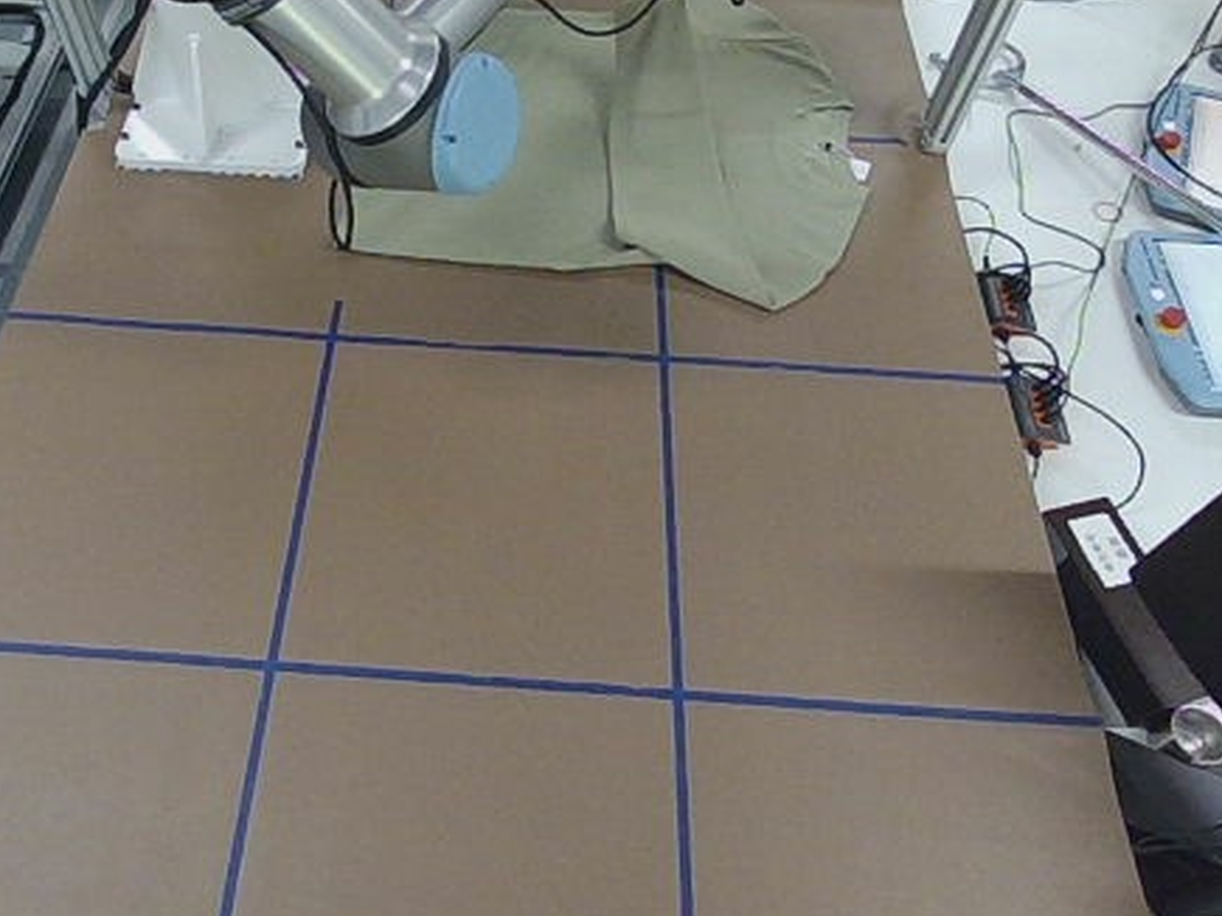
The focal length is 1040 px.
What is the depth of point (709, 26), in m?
1.60
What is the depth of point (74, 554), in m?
1.09
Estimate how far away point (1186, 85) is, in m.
1.65
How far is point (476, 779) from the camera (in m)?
0.96
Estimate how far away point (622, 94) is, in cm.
145.9
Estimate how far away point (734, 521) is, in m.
1.11
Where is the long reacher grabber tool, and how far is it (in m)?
(1009, 74), 1.681 m
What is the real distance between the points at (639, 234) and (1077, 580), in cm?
62.7
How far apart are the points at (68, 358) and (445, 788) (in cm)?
66.5
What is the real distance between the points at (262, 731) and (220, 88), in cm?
83.3
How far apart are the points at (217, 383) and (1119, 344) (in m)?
1.17
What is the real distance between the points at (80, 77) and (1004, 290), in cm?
127.5
